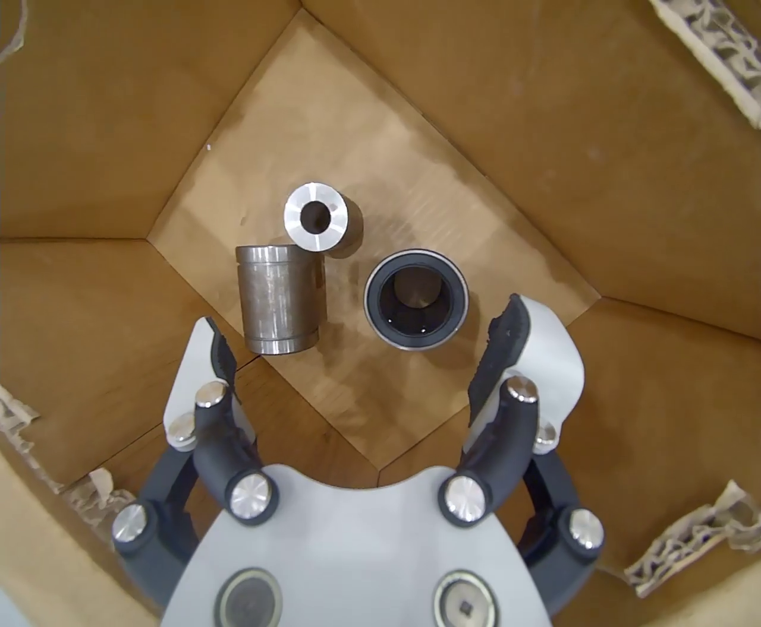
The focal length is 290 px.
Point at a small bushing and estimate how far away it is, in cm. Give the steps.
Pixel: (322, 217)
Opposite edges: (302, 248), (340, 194)
Span in the image = √((340 − 302)² + (248 − 194)²) = 66 px
Real span ≈ 3.7 cm
Depth = focal length × real span ÷ span in the image = 290 × 3.7 ÷ 66 = 16.3 cm
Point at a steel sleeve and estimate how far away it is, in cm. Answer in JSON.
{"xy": [276, 299], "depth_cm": 17.3}
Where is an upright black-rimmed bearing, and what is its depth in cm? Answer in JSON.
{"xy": [416, 299], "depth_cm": 20.3}
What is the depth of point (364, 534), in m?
0.054
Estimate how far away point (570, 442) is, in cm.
12.6
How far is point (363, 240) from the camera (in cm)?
20.6
